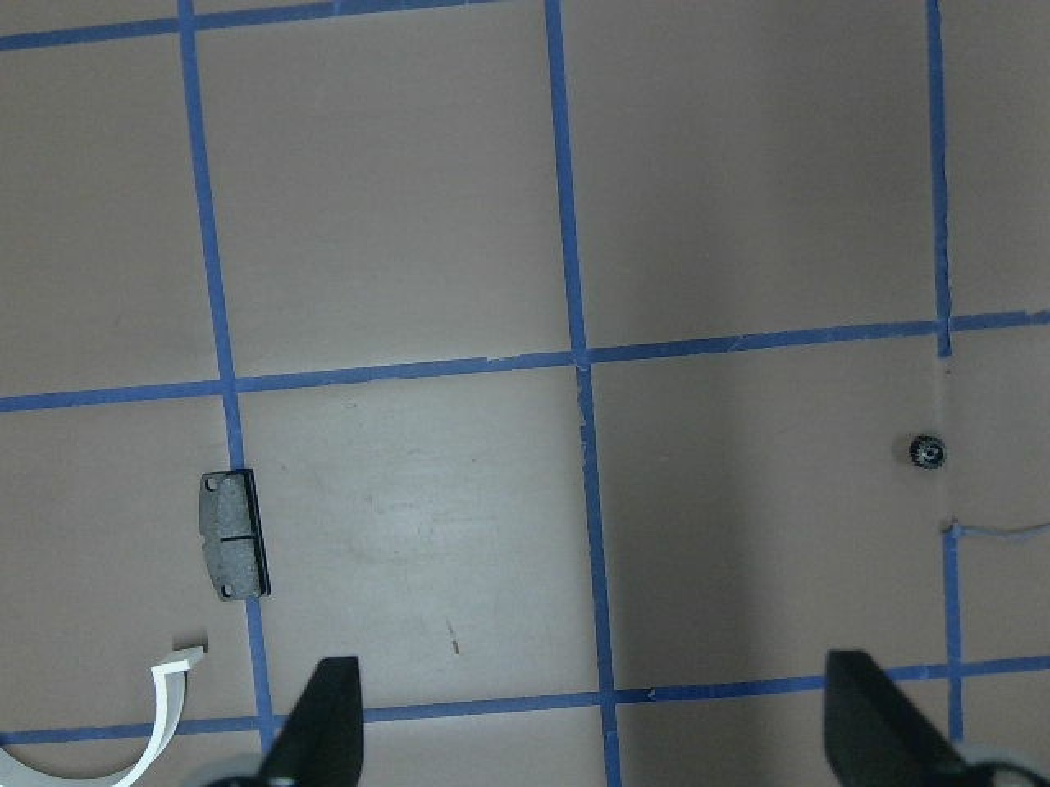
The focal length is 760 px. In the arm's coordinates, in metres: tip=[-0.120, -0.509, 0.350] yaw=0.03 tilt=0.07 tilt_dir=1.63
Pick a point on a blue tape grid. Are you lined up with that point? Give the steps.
Blue tape grid: at (581, 356)
Where the gripper would land: (554, 459)
Gap right in the image ≈ 0.020 m
Gap up in the image ≈ 0.069 m
Image right, in the arm's axes = (cos(yaw), sin(yaw)) = (cos(0.03), sin(0.03)) = (1.000, 0.030)
Image up, in the arm's axes = (-sin(yaw), cos(yaw)) = (-0.030, 1.000)
Move = gap right × image right + gap up × image up = 0.020 × (1.000, 0.030) + 0.069 × (-0.030, 1.000) = (0.018, 0.070) m
New position = tip + move = (-0.120, -0.509) + (0.018, 0.070) = (-0.102, -0.439) m
Distance to move = √(0.018² + 0.070²) = 0.072 m
Lined up (within 0.02 m)? 0.072 ≥ 0.02, so no
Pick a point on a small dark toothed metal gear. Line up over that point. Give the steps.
Small dark toothed metal gear: at (927, 454)
Where the gripper would land: (554, 459)
Gap right in the image ≈ 0.252 m
Gap up in the image ≈ -0.004 m
Image right, in the arm's axes = (cos(yaw), sin(yaw)) = (cos(0.03), sin(0.03)) = (1.000, 0.030)
Image up, in the arm's axes = (-sin(yaw), cos(yaw)) = (-0.030, 1.000)
Move = gap right × image right + gap up × image up = 0.252 × (1.000, 0.030) + (-0.004) × (-0.030, 1.000) = (0.252, 0.004) m
New position = tip + move = (-0.120, -0.509) + (0.252, 0.004) = (0.132, -0.505) m
Distance to move = √(0.252² + 0.004²) = 0.252 m
Lined up before the move (within 0.02 m)? 0.252 ≥ 0.02, so no
